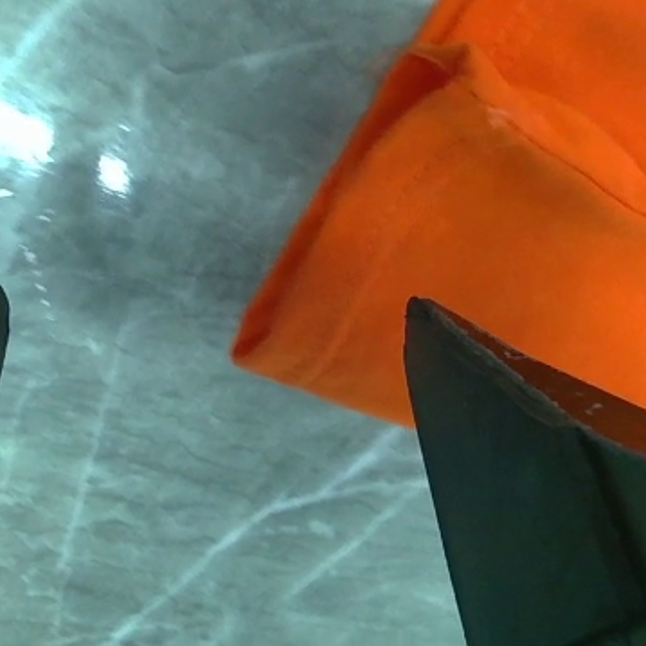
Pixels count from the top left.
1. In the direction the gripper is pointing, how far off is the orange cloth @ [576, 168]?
Something like 2.8 cm.
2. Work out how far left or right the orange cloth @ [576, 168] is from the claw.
Just about 8.2 cm to the right.
